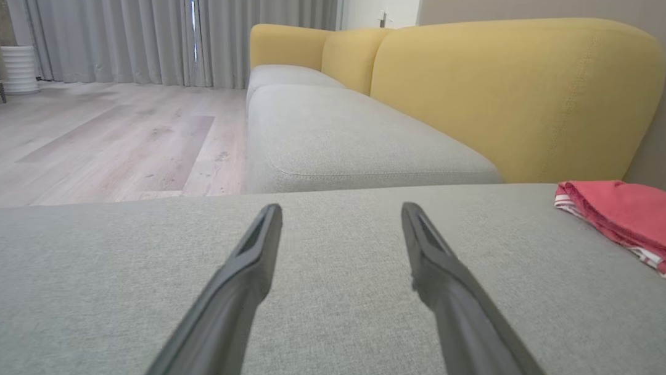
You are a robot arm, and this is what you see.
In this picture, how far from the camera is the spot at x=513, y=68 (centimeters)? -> About 70.8 cm
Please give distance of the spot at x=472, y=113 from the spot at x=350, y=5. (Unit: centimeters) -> About 249.6 cm
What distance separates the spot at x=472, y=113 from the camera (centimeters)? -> About 84.3 cm
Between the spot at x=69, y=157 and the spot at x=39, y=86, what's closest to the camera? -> The spot at x=69, y=157
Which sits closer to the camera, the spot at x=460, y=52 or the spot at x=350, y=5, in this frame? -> The spot at x=460, y=52
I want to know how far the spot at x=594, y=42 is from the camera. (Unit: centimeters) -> About 56.7 cm
